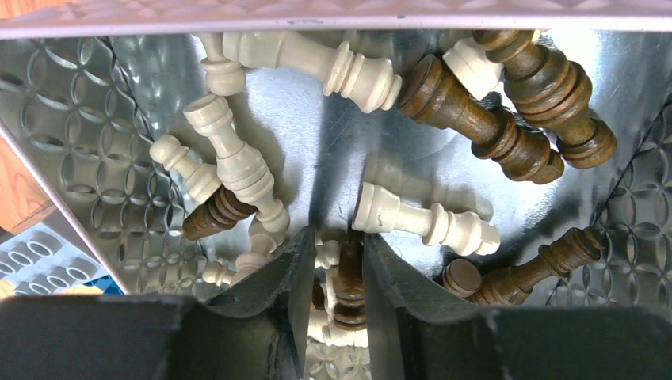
i need the depth for the single shiny embossed metal tin at (72, 119)
Options: 6 inches | 4 inches
Answer: 4 inches
Can you tell me whether pixel (534, 347) or pixel (84, 195) is closer to the camera?
Options: pixel (534, 347) | pixel (84, 195)
Answer: pixel (534, 347)
how much further is pixel (169, 68) than pixel (636, 52) from the cam
Answer: 1 inch
